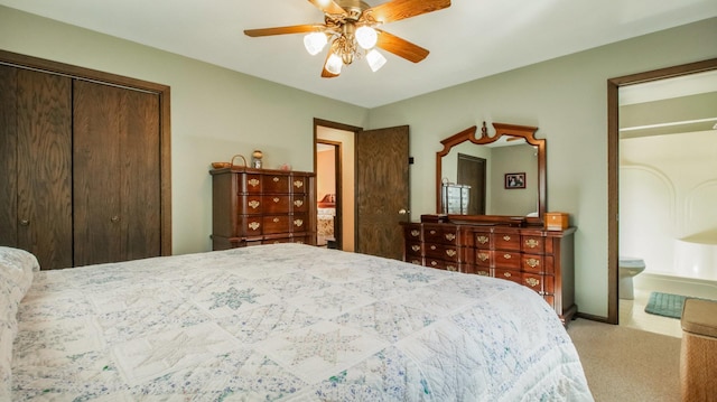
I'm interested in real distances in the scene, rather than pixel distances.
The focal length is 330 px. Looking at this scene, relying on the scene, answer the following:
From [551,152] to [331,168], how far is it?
512 centimetres

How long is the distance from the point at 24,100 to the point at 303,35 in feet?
7.00

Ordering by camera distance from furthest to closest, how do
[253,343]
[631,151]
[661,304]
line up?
[631,151]
[661,304]
[253,343]

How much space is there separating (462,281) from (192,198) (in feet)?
9.10

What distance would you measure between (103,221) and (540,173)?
159 inches

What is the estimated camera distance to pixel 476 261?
10.7ft

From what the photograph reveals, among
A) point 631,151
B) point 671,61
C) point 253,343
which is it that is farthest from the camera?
point 631,151

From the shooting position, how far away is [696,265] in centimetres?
411

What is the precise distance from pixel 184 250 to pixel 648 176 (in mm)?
5956

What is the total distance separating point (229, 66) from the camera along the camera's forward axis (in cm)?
340

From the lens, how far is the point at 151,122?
300 centimetres

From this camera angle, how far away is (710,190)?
4191mm

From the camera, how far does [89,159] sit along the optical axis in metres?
2.69

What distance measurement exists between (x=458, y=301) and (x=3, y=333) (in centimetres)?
120

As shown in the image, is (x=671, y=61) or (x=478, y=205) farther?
(x=478, y=205)

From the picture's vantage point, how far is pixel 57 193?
2551mm

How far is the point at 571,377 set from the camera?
1.33m

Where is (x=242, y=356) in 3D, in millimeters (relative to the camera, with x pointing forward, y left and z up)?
(748, 262, -352)

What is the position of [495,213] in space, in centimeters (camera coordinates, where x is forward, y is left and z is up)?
(363, -151, -14)

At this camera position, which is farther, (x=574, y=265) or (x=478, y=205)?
(x=478, y=205)

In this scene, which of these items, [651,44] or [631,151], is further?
[631,151]

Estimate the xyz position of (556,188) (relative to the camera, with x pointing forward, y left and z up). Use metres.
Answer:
(3.28, -1.96, 0.12)

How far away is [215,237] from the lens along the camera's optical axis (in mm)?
3275
